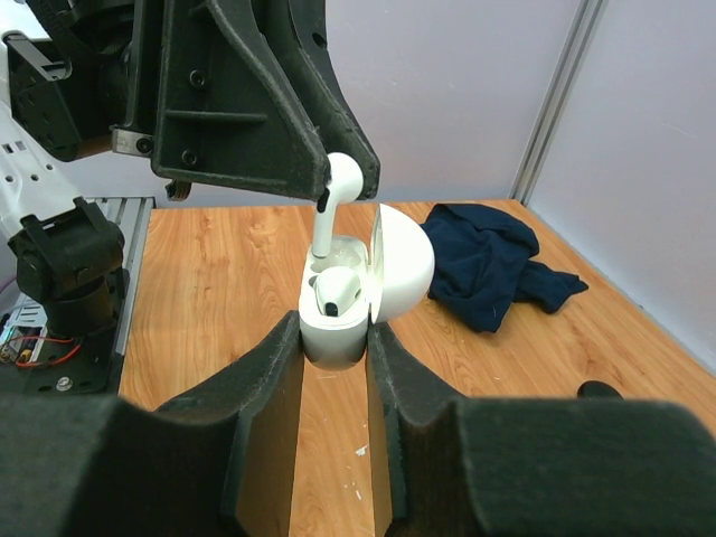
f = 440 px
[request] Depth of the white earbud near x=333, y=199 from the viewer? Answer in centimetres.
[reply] 13.0 centimetres
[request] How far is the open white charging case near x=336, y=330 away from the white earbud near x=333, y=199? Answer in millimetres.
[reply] 39 millimetres
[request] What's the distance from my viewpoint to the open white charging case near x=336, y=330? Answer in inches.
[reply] 4.7 inches
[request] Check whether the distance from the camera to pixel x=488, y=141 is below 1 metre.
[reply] yes
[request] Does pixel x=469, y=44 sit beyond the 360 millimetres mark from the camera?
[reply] yes
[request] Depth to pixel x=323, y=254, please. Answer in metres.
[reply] 0.137 metres
